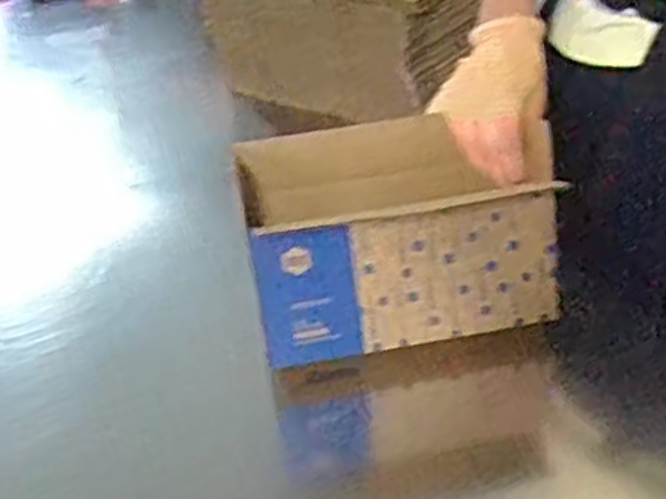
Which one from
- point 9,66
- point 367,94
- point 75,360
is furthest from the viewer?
point 9,66

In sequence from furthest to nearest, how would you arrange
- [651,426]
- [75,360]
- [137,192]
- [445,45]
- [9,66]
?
[137,192] > [9,66] > [75,360] > [445,45] > [651,426]

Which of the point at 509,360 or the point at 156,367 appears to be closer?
the point at 509,360

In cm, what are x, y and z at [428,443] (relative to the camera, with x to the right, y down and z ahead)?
(8.8, 17.8, 82.3)

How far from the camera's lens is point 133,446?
4.783 feet

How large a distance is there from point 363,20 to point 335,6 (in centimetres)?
4.0

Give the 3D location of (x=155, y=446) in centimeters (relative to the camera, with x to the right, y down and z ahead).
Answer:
(-28.8, 32.0, 147.0)

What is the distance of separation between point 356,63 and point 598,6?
0.387 metres

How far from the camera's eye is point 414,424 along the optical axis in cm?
80.4

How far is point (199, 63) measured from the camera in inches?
81.29

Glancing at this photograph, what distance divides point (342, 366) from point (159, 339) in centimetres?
77.1

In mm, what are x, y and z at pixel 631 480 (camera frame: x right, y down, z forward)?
(304, 236, 909)

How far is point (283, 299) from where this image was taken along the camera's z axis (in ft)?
2.323

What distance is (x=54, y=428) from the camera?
1422 mm

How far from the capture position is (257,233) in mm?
679

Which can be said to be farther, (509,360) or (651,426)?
(651,426)

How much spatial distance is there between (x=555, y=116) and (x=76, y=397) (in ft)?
3.071

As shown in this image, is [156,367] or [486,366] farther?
[156,367]

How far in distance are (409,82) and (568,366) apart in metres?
0.376

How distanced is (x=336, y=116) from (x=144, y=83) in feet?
3.542

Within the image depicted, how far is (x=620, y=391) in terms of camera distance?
2.852 ft

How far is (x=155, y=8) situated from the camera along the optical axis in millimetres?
2012

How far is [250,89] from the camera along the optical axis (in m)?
1.222
